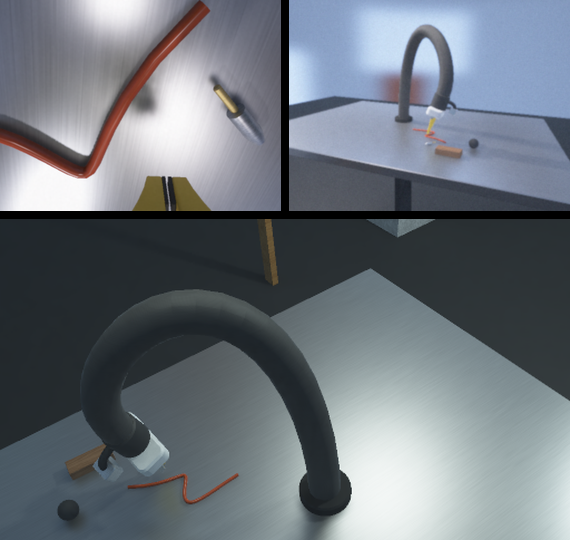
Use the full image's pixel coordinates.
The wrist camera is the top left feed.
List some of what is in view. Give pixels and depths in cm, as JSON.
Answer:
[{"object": "plug", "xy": [241, 117], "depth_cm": 11.5}]

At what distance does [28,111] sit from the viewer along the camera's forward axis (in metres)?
0.118

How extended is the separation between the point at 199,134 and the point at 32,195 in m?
0.103

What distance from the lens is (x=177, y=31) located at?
0.096 meters

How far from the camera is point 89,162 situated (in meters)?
0.130

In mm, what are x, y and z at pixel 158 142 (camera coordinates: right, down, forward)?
(10, 20, 132)

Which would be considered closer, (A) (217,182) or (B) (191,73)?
(B) (191,73)

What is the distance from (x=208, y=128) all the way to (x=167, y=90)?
1.31 inches

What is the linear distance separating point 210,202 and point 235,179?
0.024 meters

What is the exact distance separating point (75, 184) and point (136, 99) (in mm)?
65

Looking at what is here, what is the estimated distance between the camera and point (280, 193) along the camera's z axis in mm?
161

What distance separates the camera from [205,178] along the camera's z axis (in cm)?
14.9

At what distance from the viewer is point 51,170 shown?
13.7 cm

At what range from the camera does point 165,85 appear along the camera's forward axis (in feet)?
0.378

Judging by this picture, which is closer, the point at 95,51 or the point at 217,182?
the point at 95,51

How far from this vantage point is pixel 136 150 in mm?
134

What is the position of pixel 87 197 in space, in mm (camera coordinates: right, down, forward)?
(-32, 56, 150)
